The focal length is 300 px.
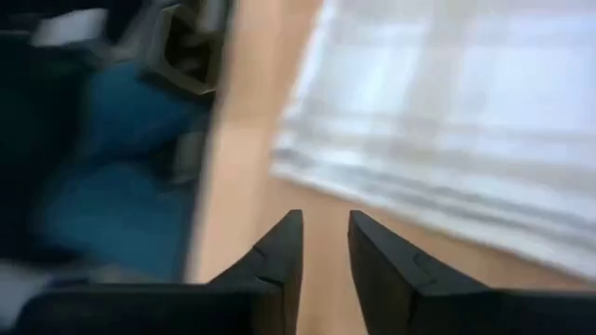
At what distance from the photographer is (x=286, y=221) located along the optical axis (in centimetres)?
9.3

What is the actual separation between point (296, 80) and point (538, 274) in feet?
0.49

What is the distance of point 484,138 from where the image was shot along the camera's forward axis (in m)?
0.12

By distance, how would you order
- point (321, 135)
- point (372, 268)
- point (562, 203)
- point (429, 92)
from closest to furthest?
point (372, 268)
point (562, 203)
point (429, 92)
point (321, 135)

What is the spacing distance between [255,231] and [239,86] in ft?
0.34

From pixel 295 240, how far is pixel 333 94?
111mm

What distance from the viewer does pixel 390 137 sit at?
0.483 feet

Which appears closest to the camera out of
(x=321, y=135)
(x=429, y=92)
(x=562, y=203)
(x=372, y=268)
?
(x=372, y=268)

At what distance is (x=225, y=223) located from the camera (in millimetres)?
193

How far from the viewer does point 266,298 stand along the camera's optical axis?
0.136 feet

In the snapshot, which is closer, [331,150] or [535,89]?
[535,89]

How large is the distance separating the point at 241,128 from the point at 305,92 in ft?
0.17

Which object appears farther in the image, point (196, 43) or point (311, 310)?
point (196, 43)

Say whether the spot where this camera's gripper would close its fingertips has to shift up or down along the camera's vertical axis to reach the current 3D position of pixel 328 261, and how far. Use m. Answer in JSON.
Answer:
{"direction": "down", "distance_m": 0.028}

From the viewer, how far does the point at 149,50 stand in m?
0.18

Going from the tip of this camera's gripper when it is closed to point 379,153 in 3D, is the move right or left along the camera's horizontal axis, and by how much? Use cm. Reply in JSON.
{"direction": "right", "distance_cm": 2.9}

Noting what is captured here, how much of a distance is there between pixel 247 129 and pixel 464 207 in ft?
0.44

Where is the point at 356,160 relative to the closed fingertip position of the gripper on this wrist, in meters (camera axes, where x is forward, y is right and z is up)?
(0.045, 0.019, 0.023)

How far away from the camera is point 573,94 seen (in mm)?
112

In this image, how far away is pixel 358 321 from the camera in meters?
0.14

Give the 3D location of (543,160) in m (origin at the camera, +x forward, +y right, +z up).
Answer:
(0.113, 0.092, 0.003)

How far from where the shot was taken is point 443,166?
13.1 centimetres

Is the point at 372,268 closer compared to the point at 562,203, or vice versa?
the point at 372,268

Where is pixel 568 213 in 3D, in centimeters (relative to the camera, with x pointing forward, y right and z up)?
(10.6, 9.6, -1.6)

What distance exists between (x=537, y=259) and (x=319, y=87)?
12.8 cm

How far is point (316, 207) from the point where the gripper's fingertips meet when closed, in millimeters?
51

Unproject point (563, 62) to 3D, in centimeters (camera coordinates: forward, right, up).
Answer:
(11.6, 10.3, 4.1)
